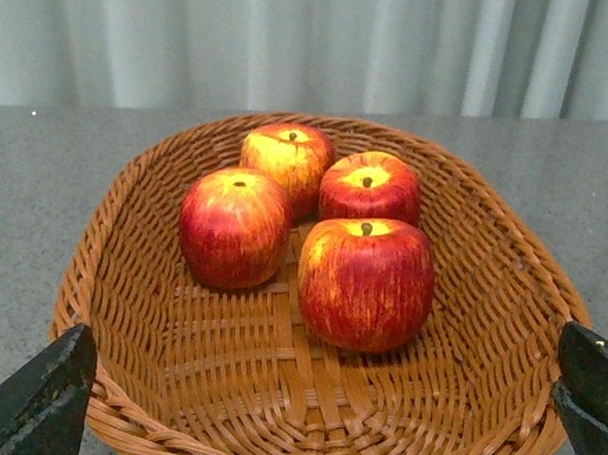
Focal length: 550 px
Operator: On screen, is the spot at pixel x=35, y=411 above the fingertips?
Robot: No.
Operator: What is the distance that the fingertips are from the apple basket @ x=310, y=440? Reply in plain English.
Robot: Straight-line range from the fingertips to the apple basket @ x=310, y=440: 16.6 centimetres.
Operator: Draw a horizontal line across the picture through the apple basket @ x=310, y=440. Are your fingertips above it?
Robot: Yes.
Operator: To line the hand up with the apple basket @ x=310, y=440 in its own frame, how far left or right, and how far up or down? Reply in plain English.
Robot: Aligning the claw with the apple basket @ x=310, y=440 in the tool frame takes 1.1 centimetres right and 14.1 centimetres down.
